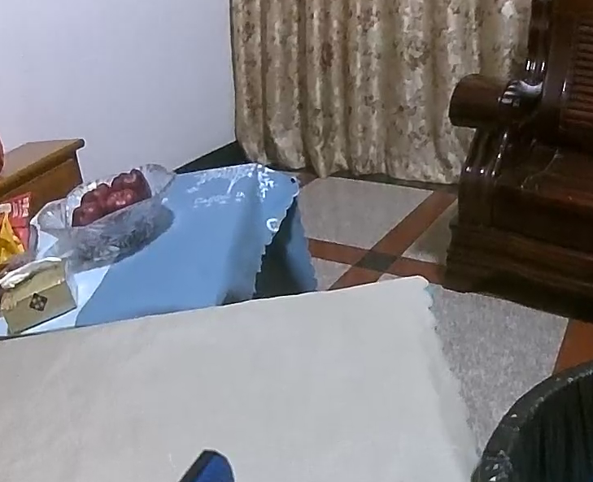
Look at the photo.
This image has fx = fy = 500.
Query: Please report how much more distance separates the camera from the spot at pixel <536, 2> than from the spot at pixel <425, 422>. Tell me briefly.
Result: Around 109cm, I think.
Query: Please report how much more distance separates the camera from the spot at pixel <399, 209> than from the spot at pixel <501, 271>. Tell me briefly.
Result: Around 72cm, I think.
Query: Please report how much more distance separates the camera from the spot at pixel <387, 267> than from the spot at pixel <425, 356>. Tell me briefly.
Result: Around 114cm, I think.
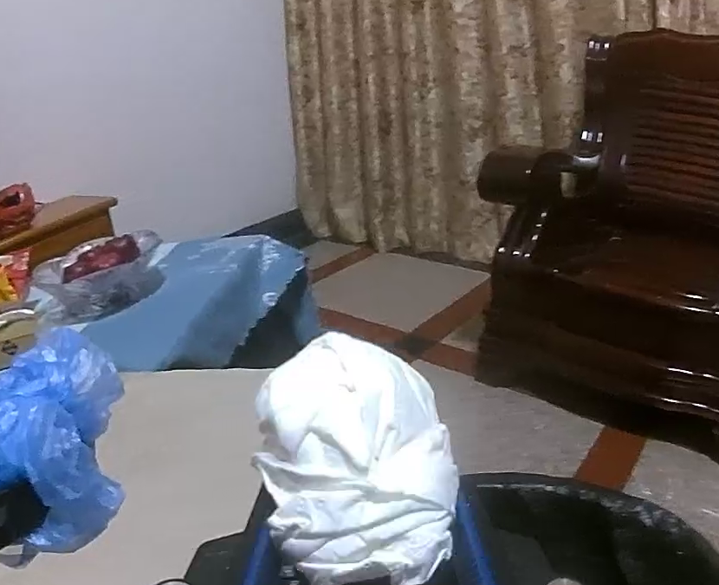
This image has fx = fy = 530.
Query: Please report how much more distance separates the camera from the spot at pixel <275, 64> than from the spot at pixel <97, 282>. Tell me briefly.
Result: Around 172cm, I think.
Query: Please report how much more distance separates the camera from the spot at pixel <318, 276> than from the spot at pixel <239, 313>. Tell me briefly.
Result: Around 134cm, I think.
Query: Please report how much more distance separates the camera from the spot at pixel <611, 105> than from the spot at pixel <650, 395>. Tell me briefly.
Result: Around 43cm, I think.
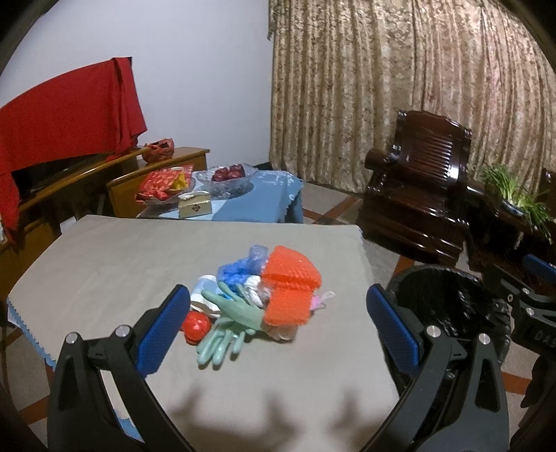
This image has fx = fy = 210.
Query: Please report how much more distance separates the camera from the spot at pixel <204, 132> than from the spot at pixel <345, 333>. Tell me briefly.
Result: Around 153cm, I think.
Query: Please report how much more distance separates the camera from the spot at pixel <261, 94> than from the spot at pixel <368, 158>. Tell me briefly.
Result: Around 98cm, I think.
Query: Please report how much more distance separates the camera from the spot at pixel <247, 291> than from the spot at pixel <157, 317>. Tell me briefly.
Result: Around 32cm, I think.
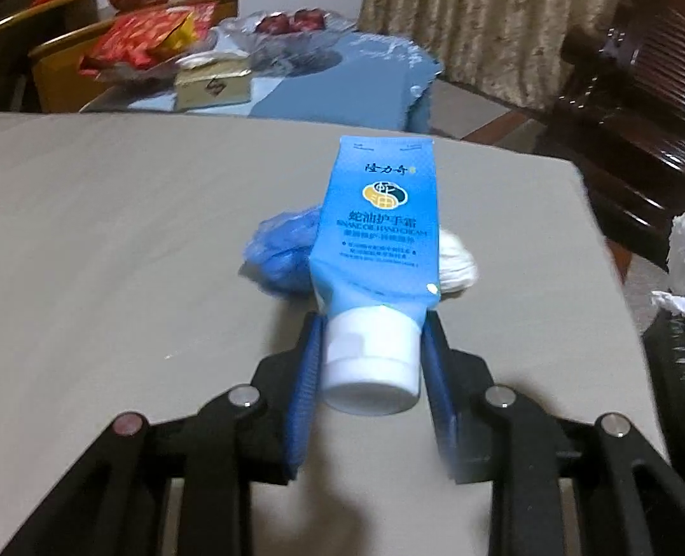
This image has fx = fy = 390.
Query: Please report how much more distance separates the camera from the spot at pixel <519, 210> than from the spot at pixel <334, 217>. Tell me briefly.
Result: Around 25cm, I think.
Query: Please report how much more distance separates the camera from the spot at pixel <546, 110> than from the spot at pixel <634, 171>. Tell me briefly.
Result: Around 83cm, I think.
Query: Please report how much more distance separates the camera from the spot at pixel <518, 100> than from the spot at pixel <451, 328>. Tell me briefly.
Result: Around 158cm, I think.
